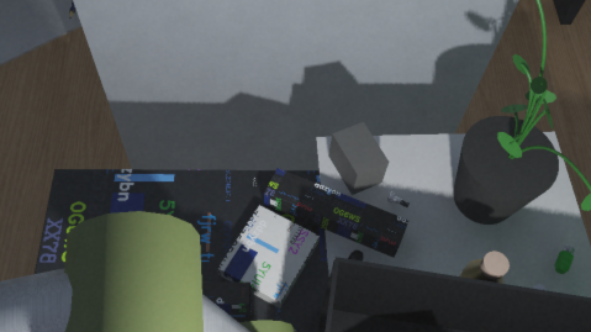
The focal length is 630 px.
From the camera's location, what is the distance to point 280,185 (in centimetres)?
90.3

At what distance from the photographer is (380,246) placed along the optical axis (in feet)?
2.895

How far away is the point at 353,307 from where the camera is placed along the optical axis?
83.1 centimetres

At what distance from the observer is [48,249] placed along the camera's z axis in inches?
34.62

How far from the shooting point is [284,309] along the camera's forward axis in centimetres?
85.1

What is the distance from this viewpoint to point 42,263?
0.869m

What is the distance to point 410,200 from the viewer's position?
945 millimetres

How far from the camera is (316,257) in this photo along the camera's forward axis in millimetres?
892
